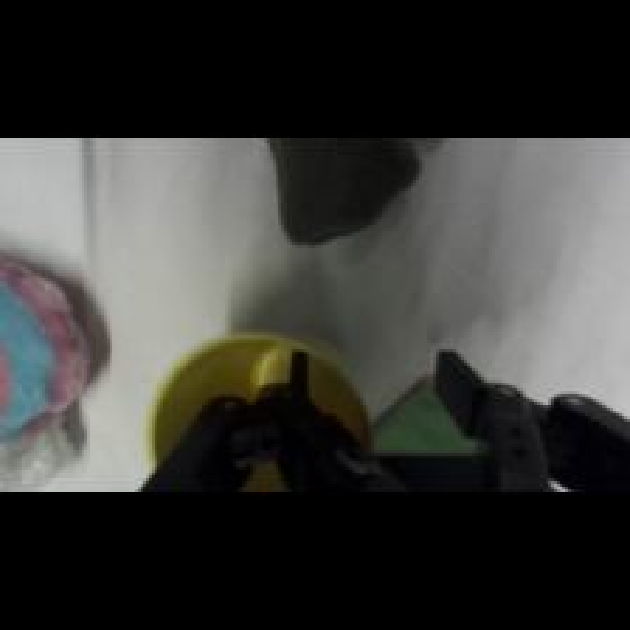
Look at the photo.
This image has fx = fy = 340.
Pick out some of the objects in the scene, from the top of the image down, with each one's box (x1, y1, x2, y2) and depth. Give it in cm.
green object: [270, 138, 419, 245]; 14.2 cm
pink and blue object: [0, 262, 87, 442]; 15.6 cm
green object: [374, 391, 478, 456]; 18.3 cm
clear plastic wrapper: [0, 419, 76, 492]; 17.3 cm

